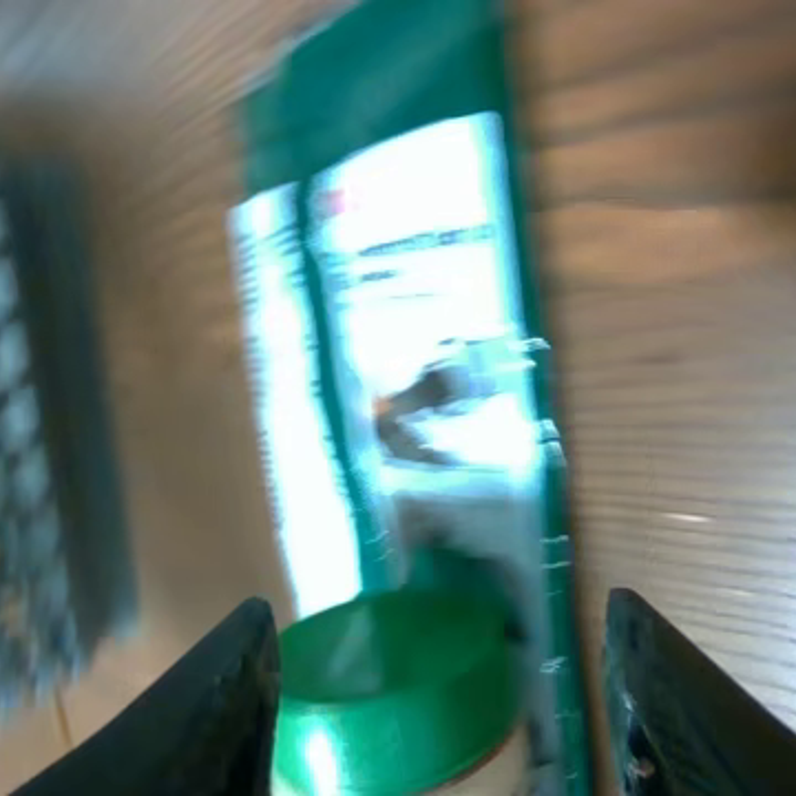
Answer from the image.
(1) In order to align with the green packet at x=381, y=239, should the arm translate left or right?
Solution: Left for the green packet at x=381, y=239.
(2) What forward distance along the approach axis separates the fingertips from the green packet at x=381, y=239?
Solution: 123 millimetres or so.
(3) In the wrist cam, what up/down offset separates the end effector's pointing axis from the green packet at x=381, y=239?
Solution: Nudge it 28 millimetres up.
